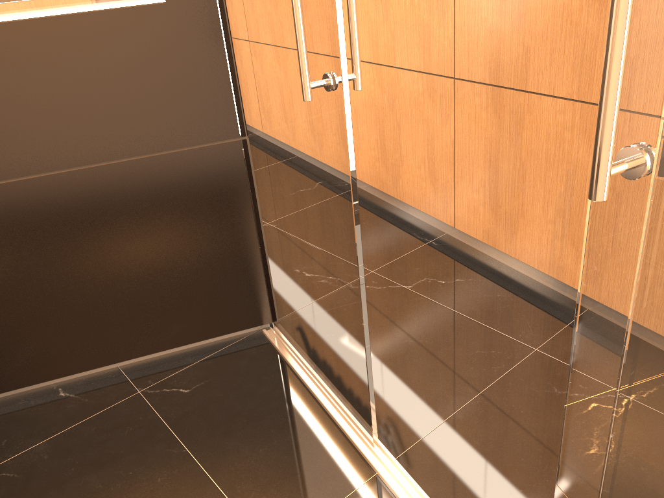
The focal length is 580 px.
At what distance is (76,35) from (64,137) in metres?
0.36

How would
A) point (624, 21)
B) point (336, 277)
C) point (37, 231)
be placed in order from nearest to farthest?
1. point (624, 21)
2. point (336, 277)
3. point (37, 231)

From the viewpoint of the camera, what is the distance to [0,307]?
2.25 meters

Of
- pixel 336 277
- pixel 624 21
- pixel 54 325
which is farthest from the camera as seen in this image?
pixel 54 325

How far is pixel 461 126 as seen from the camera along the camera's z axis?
294cm

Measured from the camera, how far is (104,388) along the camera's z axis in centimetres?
244

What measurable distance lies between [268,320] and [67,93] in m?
1.26

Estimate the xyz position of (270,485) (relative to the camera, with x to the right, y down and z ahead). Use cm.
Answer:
(-21, 78, 191)

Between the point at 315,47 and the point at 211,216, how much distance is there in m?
1.06

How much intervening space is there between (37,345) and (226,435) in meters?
0.90

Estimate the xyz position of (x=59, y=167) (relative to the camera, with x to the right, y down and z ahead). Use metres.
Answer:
(-1.00, -0.30, 2.11)

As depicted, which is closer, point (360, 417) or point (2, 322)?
point (360, 417)

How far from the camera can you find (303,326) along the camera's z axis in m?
2.28

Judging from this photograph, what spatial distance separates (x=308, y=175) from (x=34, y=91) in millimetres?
1023

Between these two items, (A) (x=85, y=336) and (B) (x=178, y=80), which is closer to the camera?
(B) (x=178, y=80)

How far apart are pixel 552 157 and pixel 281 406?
1.55 meters

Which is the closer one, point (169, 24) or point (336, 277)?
point (336, 277)

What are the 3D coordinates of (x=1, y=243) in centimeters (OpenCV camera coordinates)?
(-124, -2, 215)

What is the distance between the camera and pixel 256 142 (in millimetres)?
2116

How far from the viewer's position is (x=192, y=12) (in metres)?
2.03

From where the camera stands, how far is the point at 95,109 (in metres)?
2.06

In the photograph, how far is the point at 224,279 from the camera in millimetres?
2500

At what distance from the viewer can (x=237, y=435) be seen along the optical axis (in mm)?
2126
